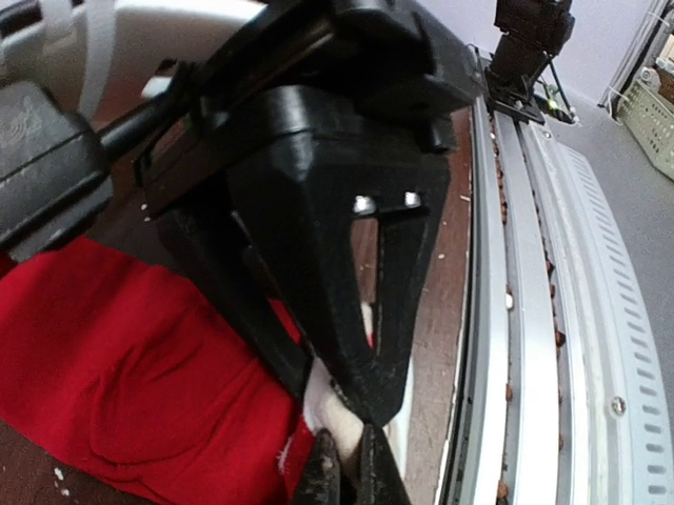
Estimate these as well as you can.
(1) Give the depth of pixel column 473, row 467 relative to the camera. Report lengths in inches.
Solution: Its depth is about 4.4 inches.
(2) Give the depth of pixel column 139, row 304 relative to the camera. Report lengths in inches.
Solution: Its depth is about 4.6 inches.
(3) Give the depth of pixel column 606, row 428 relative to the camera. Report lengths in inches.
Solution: Its depth is about 4.8 inches.
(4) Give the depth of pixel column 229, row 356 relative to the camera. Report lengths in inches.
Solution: Its depth is about 4.5 inches.
